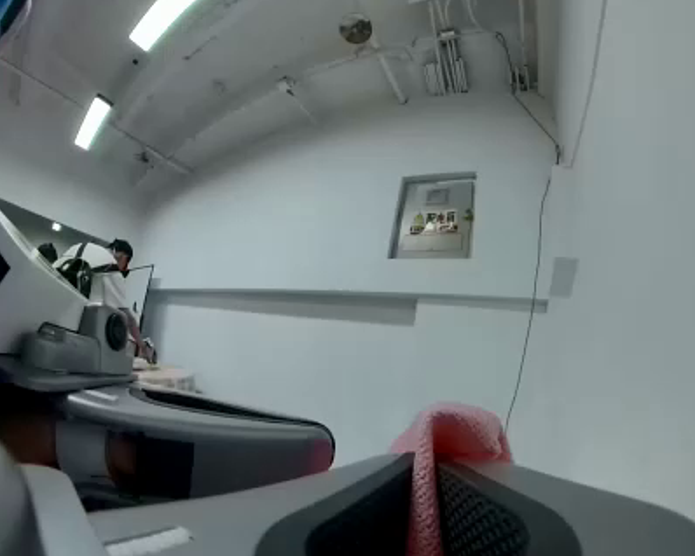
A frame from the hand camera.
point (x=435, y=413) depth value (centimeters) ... 9.6
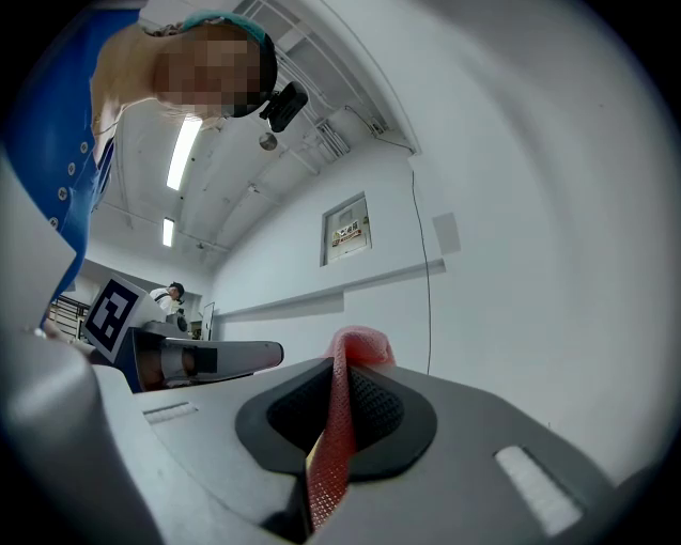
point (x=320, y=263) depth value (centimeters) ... 130.5
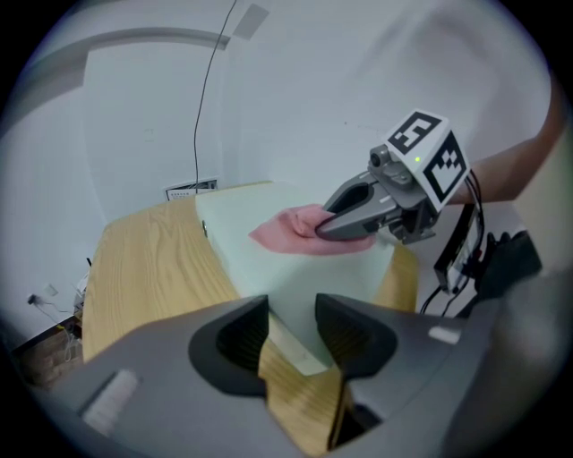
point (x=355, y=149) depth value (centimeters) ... 30.5
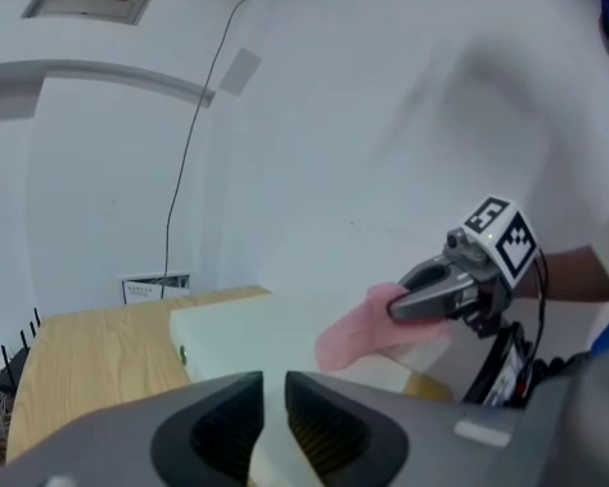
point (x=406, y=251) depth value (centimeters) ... 37.4
